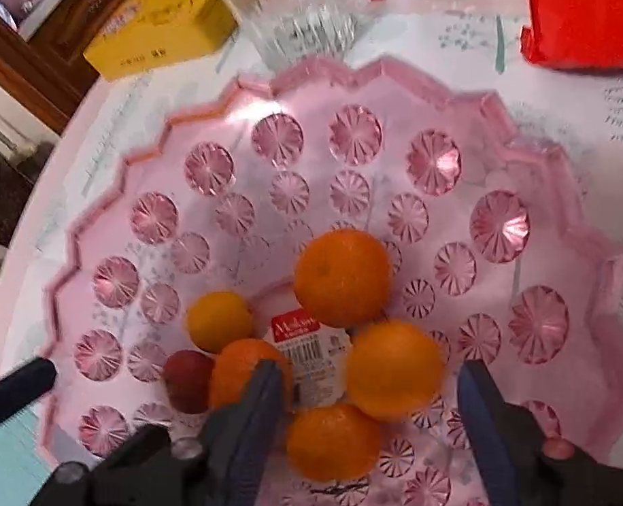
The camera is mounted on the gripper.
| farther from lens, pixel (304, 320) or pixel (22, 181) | Pixel (22, 181). |
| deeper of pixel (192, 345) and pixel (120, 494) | Pixel (192, 345). |
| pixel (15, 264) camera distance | 0.364 metres. |
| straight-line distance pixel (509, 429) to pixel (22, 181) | 1.445 metres. |
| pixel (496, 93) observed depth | 0.147 metres. |
